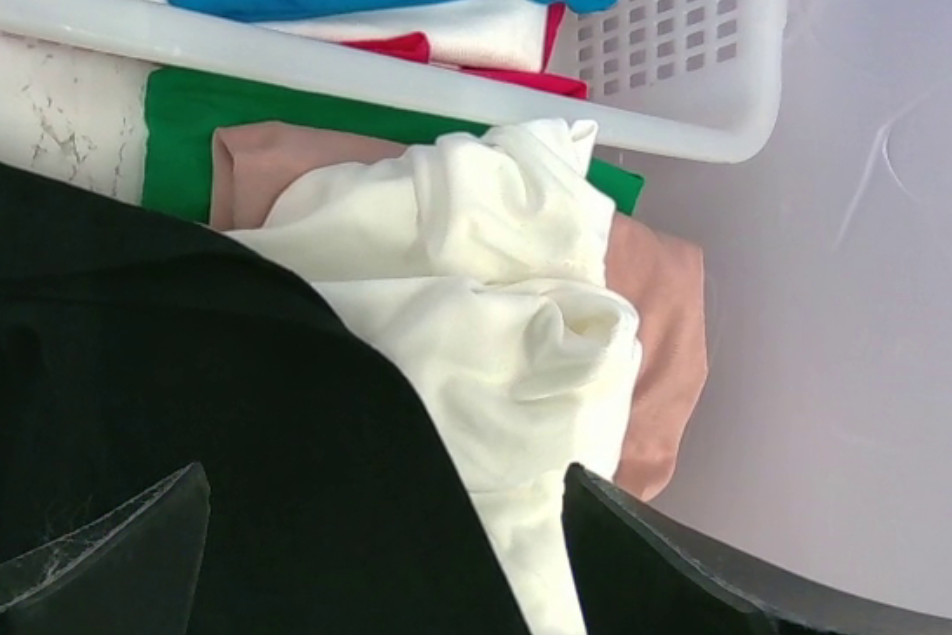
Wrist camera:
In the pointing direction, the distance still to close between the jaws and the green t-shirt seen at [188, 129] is 154 mm.
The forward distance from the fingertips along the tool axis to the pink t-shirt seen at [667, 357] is 118 mm.
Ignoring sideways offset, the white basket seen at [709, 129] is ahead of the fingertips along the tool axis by 178 mm.
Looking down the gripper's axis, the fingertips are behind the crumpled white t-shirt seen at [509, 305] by 69 mm.
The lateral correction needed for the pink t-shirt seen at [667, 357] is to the right.
